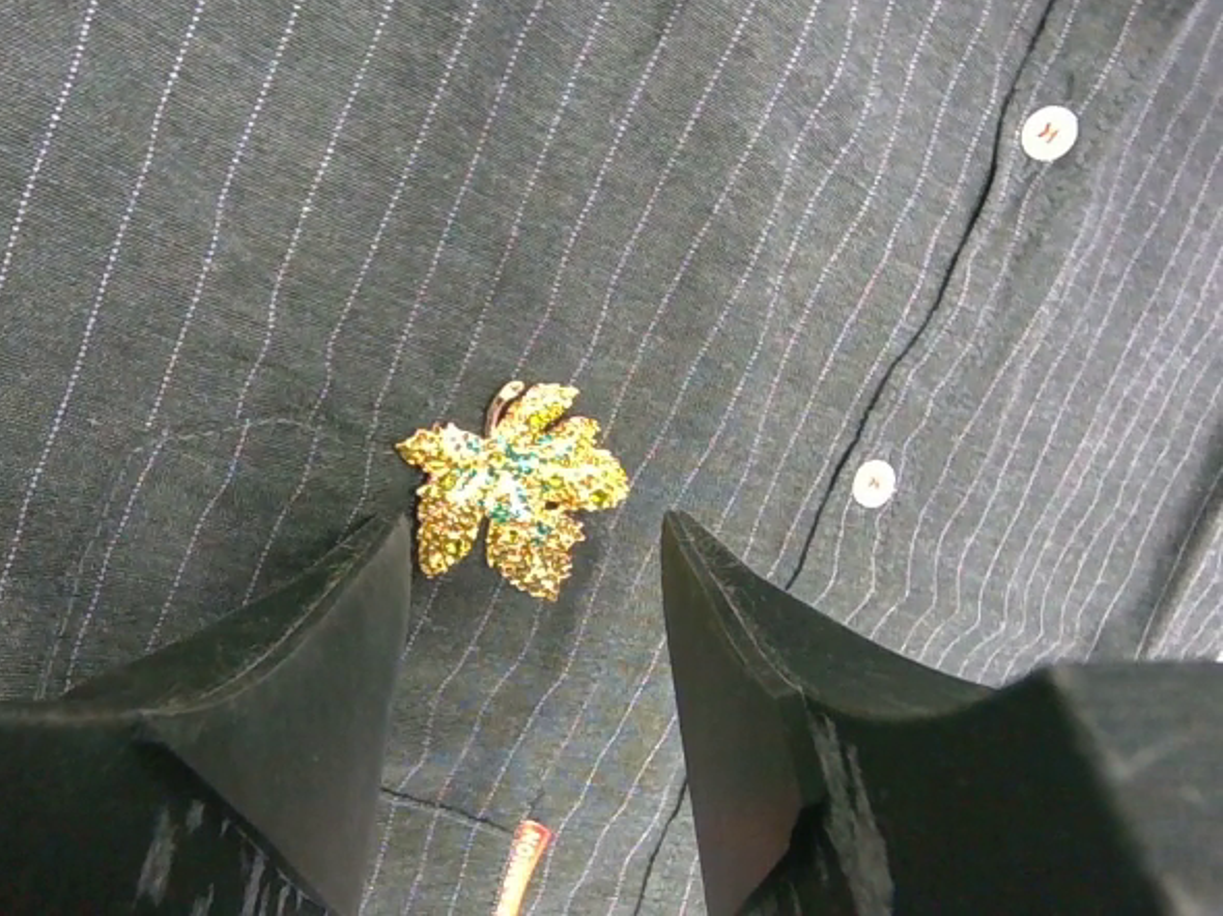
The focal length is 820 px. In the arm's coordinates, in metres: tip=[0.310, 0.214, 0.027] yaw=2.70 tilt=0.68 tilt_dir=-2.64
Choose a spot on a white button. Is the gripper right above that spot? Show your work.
White button: at (1049, 129)
Going straight down, the gripper lands at: (513, 511)
Error right in the image: about 0.135 m
Error up in the image: about 0.069 m
Image right, in the arm's axes = (cos(yaw), sin(yaw)) = (cos(2.70), sin(2.70)) = (-0.904, 0.427)
Image up, in the arm's axes = (-sin(yaw), cos(yaw)) = (-0.427, -0.904)
Move = error right * image right + error up * image up = 0.135 * (-0.904, 0.427) + 0.069 * (-0.427, -0.904) = (-0.152, -0.005) m
Target = tip + move = (0.310, 0.214) + (-0.152, -0.005) = (0.158, 0.209) m
Distance to move = sqrt((-0.152)^2 + (-0.005)^2) = 0.152 m
Lined up (within 0.02 m)? 0.152 >= 0.02, so no
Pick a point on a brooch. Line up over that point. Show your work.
Brooch: at (533, 469)
Going straight down, the gripper lands at: (513, 511)
Error right in the image: about 0.005 m
Error up in the image: about 0.008 m
Image right, in the arm's axes = (cos(yaw), sin(yaw)) = (cos(2.70), sin(2.70)) = (-0.904, 0.427)
Image up, in the arm's axes = (-sin(yaw), cos(yaw)) = (-0.427, -0.904)
Move = error right * image right + error up * image up = 0.005 * (-0.904, 0.427) + 0.008 * (-0.427, -0.904) = (-0.008, -0.005) m
Target = tip + move = (0.310, 0.214) + (-0.008, -0.005) = (0.302, 0.209) m
Distance to move = sqrt((-0.008)^2 + (-0.005)^2) = 0.009 m
Lined up to begin with (within 0.02 m)? 0.009 < 0.02, so yes
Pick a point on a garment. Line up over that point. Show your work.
Garment: at (258, 191)
Going straight down, the gripper lands at: (513, 511)
Error right in the image: about -0.039 m
Error up in the image: about 0.061 m
Image right, in the arm's axes = (cos(yaw), sin(yaw)) = (cos(2.70), sin(2.70)) = (-0.904, 0.427)
Image up, in the arm's axes = (-sin(yaw), cos(yaw)) = (-0.427, -0.904)
Move = error right * image right + error up * image up = -0.039 * (-0.904, 0.427) + 0.061 * (-0.427, -0.904) = (0.009, -0.072) m
Target = tip + move = (0.310, 0.214) + (0.009, -0.072) = (0.319, 0.142) m
Distance to move = sqrt(0.009^2 + (-0.072)^2) = 0.073 m
Lined up to begin with (within 0.02 m)? 0.073 >= 0.02, so no
